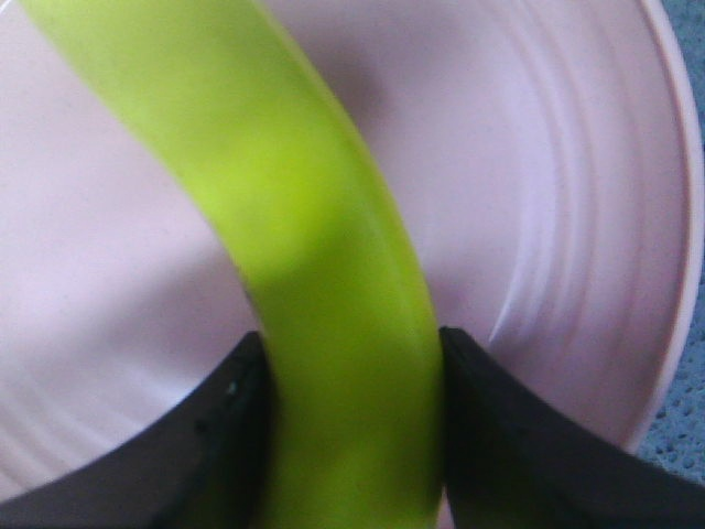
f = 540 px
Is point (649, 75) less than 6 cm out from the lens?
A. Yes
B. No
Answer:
B. No
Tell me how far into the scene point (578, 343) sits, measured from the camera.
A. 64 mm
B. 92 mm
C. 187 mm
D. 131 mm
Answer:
D. 131 mm
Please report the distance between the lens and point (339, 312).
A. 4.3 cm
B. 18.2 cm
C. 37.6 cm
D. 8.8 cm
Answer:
D. 8.8 cm
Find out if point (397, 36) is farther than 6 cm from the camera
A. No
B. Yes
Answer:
B. Yes
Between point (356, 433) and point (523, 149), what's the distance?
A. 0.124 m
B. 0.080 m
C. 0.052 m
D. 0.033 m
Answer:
B. 0.080 m
